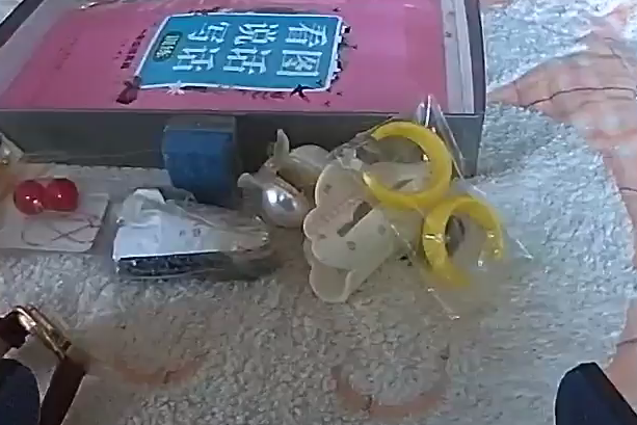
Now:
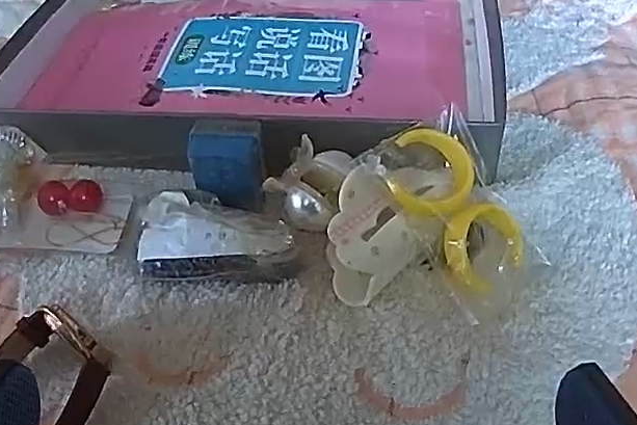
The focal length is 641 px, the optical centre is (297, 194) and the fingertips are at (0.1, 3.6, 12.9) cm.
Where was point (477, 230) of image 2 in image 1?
[456, 224]
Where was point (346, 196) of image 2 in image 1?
[322, 191]
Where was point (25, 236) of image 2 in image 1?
[1, 236]
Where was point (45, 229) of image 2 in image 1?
[20, 228]
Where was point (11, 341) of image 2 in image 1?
out of view
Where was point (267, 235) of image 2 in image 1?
[242, 231]
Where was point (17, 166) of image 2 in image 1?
out of view
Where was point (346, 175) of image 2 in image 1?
[322, 169]
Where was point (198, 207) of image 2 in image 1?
[173, 204]
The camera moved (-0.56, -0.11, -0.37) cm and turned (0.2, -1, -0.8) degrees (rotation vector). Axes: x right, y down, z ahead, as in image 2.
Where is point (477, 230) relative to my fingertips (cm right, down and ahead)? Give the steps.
Match in image 1: (456, 224)
Lens distortion: small
Without the rotation = (456, 224) rotated by (-0.2, 1, 0.8) degrees = (468, 229)
Shift in x = 468 - 477 = -9 px, too small to triangulate
Estimated depth: about 26.7 cm
Right of the camera: about 7.7 cm
Down from the camera: about 1.6 cm
From the fingertips = (right, down, depth) - fingertips = (7.7, 1.6, 26.7) - (0.1, 3.6, 12.9) = (7.6, -2.0, 13.8) cm
Would the fingertips close on that exact spot? no
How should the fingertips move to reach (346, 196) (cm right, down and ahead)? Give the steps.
Match in image 1: (322, 191)
Lens distortion: small
Without the rotation = (322, 191) rotated by (-0.2, 1, 0.8) degrees = (333, 194)
Shift in x = 333 - 346 = -13 px
Pixels from centre = 333 - 297 = 36 px
Depth = (focal length * move right - pixels from centre * move ahead) / shift = (641 * (-0.56) - 36 * (-0.37)) / (-13) = (-358.96 - (-13.32)) / (-13) = -345.64 / (-13) = 26.6 cm
Right of the camera = (x - centre x) * depth / focal length = (346 - 297) * 26.6 / 641 = 2.0 cm
Down from the camera = (y - centre y) * depth / focal length = (196 - 194) * 26.6 / 641 = 0.1 cm
From the fingertips = (right, down, depth) - fingertips = (2.0, 0.1, 26.6) - (0.1, 3.6, 12.9) = (1.9, -3.5, 13.7) cm
Would the fingertips close on that exact spot? no
